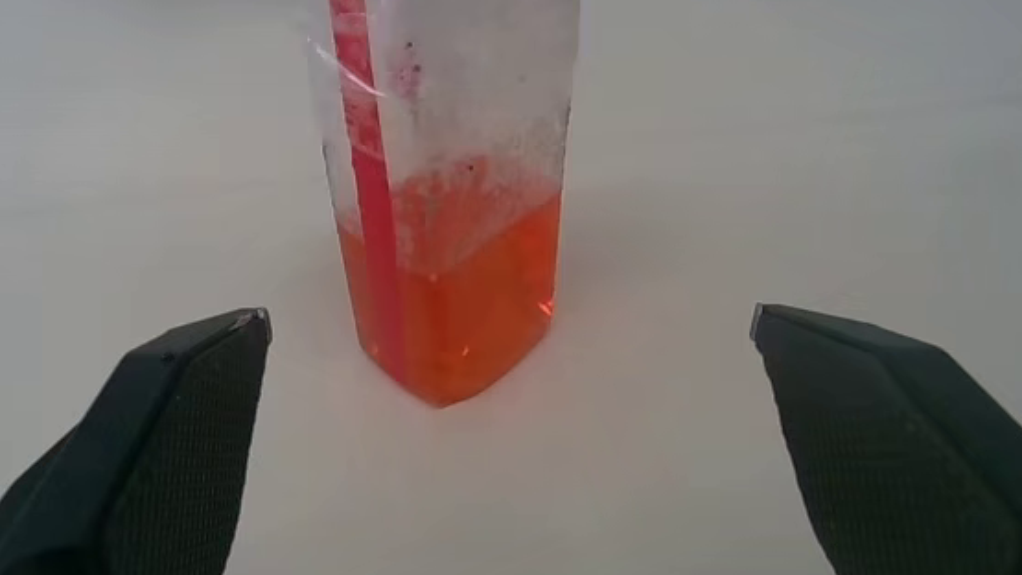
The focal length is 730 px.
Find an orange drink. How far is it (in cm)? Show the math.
Location: (455, 282)
Opposite edges: (317, 113), (569, 113)
Apparent span = 569 - 317 = 252 px
Real span ~ 6.1 cm
Depth = focal length * real span / apparent span = 730 * 6.1 / 252 = 17.7 cm
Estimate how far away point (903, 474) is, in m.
0.070
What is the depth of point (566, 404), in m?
0.206
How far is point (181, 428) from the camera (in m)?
0.071
